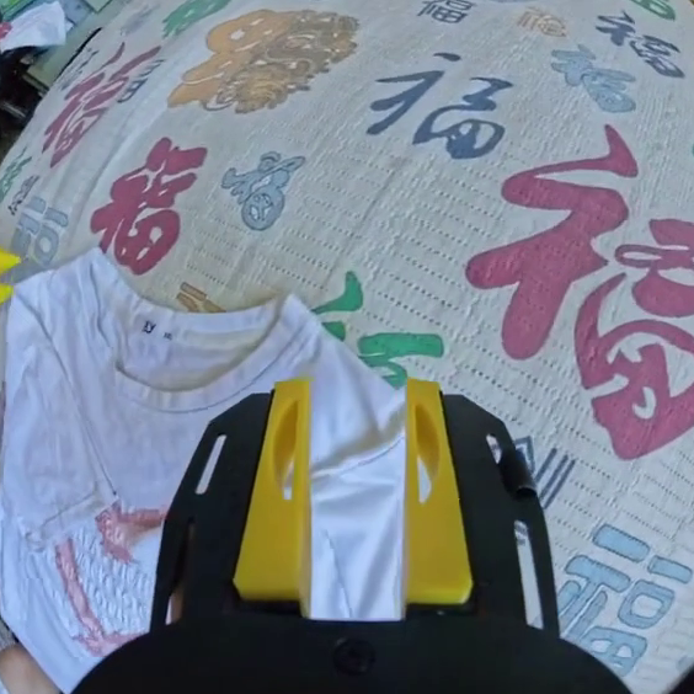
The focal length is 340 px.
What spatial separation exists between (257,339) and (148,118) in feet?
0.87

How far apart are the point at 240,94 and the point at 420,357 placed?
262 millimetres

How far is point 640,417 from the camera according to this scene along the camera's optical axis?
0.15 meters

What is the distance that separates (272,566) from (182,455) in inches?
7.00

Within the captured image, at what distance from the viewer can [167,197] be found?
245mm

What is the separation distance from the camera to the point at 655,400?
0.499 ft

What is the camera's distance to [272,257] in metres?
0.21

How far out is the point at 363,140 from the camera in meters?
0.21

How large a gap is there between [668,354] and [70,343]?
441mm

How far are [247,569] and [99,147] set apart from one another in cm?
41.2

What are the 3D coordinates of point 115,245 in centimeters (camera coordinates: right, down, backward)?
(-19.4, -9.0, -25.1)

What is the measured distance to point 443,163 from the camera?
0.20 m

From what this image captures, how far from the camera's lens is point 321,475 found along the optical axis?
0.590 feet

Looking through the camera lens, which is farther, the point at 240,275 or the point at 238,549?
the point at 240,275

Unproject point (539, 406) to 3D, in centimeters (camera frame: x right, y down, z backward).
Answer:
(10.4, 3.0, -16.7)

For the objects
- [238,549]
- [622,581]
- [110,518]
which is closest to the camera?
[238,549]

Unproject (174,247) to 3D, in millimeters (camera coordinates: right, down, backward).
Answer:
(-127, -75, -236)

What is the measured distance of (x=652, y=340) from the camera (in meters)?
0.16

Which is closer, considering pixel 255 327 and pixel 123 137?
pixel 255 327

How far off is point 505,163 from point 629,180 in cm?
9.1

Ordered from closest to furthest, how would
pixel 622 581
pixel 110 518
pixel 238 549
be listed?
pixel 238 549 → pixel 622 581 → pixel 110 518

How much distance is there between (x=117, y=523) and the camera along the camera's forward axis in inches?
8.45

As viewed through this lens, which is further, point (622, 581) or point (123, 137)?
point (123, 137)
